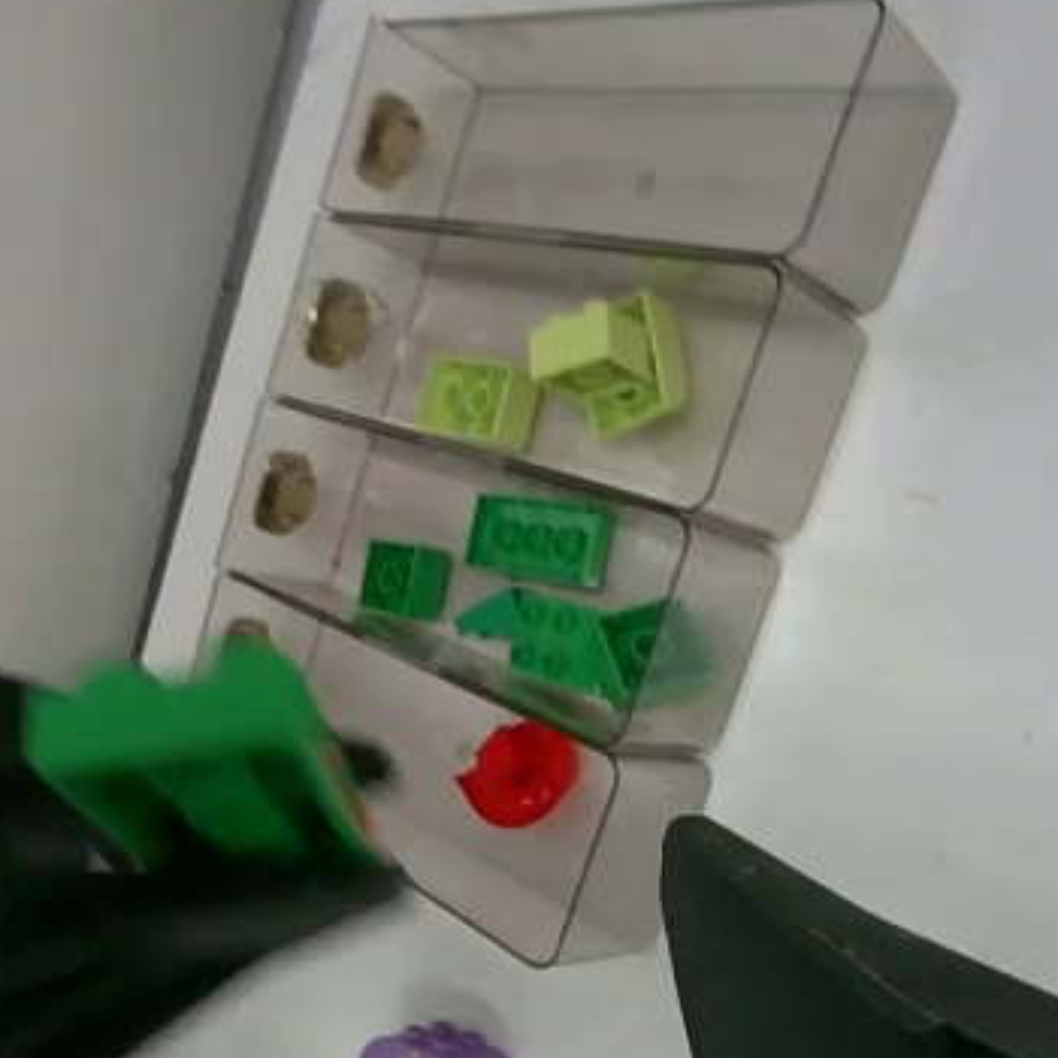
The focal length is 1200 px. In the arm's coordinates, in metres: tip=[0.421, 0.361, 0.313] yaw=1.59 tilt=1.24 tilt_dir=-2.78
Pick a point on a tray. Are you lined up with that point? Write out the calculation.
Tray: pixel (850, 140)
Spot straight below the gripper: (1046, 900)
Gap right in the picture ≈ -0.005 m
Gap up in the picture ≈ 0.217 m
Picture right, in the arm's axes = (cos(yaw), sin(yaw)) = (cos(1.59), sin(1.59)) = (-0.019, 1.000)
Picture up, in the arm's axes = (-sin(yaw), cos(yaw)) = (-1.000, -0.019)
Move = gap right * picture right + gap up * picture up = -0.005 * (-0.019, 1.000) + 0.217 * (-1.000, -0.019) = (-0.217, -0.009) m
Target = tip + move = (0.421, 0.361) + (-0.217, -0.009) = (0.204, 0.352) m
Distance to move = sqrt((-0.217)^2 + (-0.009)^2) = 0.217 m
Lined up (within 0.02 m)? 0.217 >= 0.02, so no
